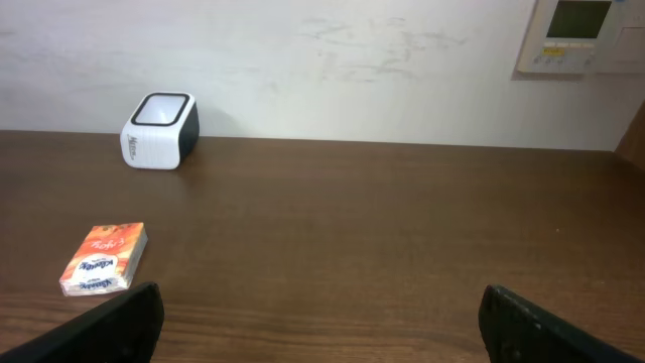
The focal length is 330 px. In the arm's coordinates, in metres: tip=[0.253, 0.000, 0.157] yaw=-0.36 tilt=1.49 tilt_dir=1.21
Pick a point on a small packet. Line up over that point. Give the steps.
Small packet: pixel (102, 266)
Going straight down, the gripper lands: below the image
Gap right in the image ≈ -0.191 m
Gap up in the image ≈ 0.147 m
Image right, in the arm's axes = (cos(yaw), sin(yaw)) = (cos(-0.36), sin(-0.36)) = (0.936, -0.352)
Image up, in the arm's axes = (-sin(yaw), cos(yaw)) = (0.352, 0.936)
Move = gap right × image right + gap up × image up = -0.191 × (0.936, -0.352) + 0.147 × (0.352, 0.936) = (-0.127, 0.205) m
Goal = tip + move = (0.253, 0.000) + (-0.127, 0.205) = (0.126, 0.205) m
Distance to move = √((-0.127)² + 0.205²) = 0.241 m
Already lined up (within 0.02 m)? 0.241 ≥ 0.02, so no
